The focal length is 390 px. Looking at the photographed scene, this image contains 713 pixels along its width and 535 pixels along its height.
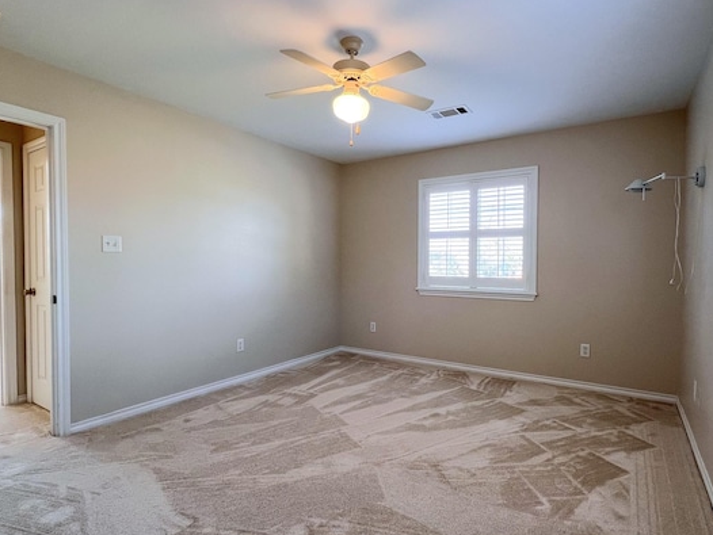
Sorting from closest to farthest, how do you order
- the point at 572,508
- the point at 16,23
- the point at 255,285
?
1. the point at 572,508
2. the point at 16,23
3. the point at 255,285

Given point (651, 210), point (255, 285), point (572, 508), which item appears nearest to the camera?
point (572, 508)

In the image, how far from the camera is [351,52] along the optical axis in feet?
7.71

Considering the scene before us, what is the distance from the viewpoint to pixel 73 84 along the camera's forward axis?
9.70ft

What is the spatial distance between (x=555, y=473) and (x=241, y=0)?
3102 millimetres

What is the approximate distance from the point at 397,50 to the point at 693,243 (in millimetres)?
2515

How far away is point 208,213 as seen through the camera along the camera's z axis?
3816mm

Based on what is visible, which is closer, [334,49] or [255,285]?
[334,49]

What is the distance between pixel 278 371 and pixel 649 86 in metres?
4.28

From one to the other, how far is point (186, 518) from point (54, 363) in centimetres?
171

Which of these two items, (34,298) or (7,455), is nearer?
(7,455)

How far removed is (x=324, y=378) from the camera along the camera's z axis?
4.19 meters

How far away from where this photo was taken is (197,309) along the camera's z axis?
148 inches

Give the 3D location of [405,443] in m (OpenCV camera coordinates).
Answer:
(0.35, 1.21, 2.68)

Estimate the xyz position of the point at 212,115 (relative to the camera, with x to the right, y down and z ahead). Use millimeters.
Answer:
(-1307, -1391, 3710)

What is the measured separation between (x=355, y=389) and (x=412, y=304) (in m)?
1.38

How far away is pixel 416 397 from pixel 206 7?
3.22 metres

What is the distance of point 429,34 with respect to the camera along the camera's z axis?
228 cm

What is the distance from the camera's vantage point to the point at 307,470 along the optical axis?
236 cm

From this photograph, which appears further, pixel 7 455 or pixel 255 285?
pixel 255 285

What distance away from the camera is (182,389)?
3.63m

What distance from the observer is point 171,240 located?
11.7ft

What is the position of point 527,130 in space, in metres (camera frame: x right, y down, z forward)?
(1.73, -1.37, 3.84)
